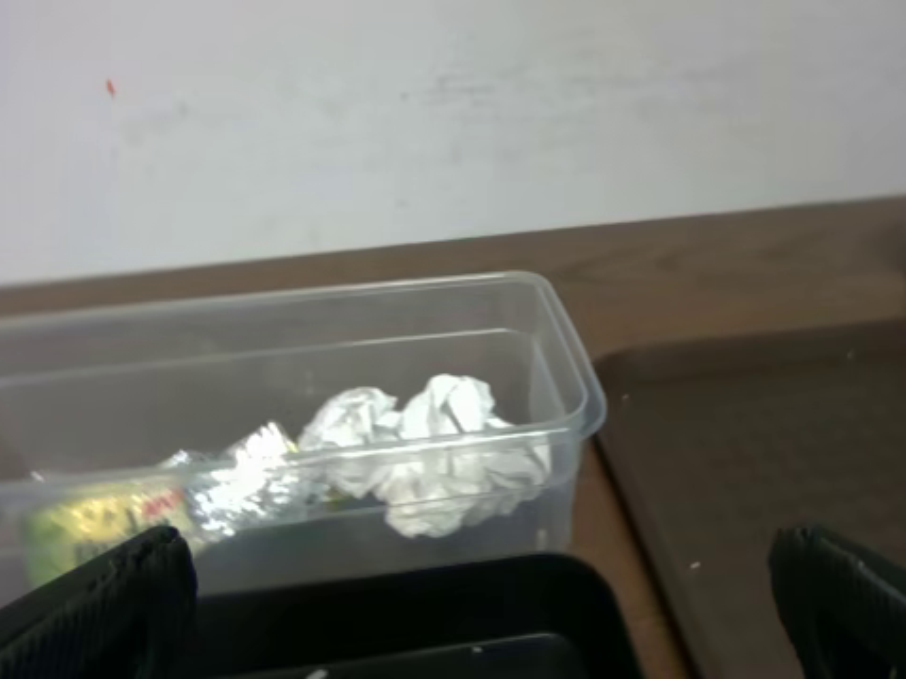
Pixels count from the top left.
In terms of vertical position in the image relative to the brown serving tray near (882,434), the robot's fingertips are further down.
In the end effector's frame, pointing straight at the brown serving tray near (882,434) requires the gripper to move down.
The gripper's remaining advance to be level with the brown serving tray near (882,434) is 220 millimetres.
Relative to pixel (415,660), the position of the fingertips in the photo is higher.
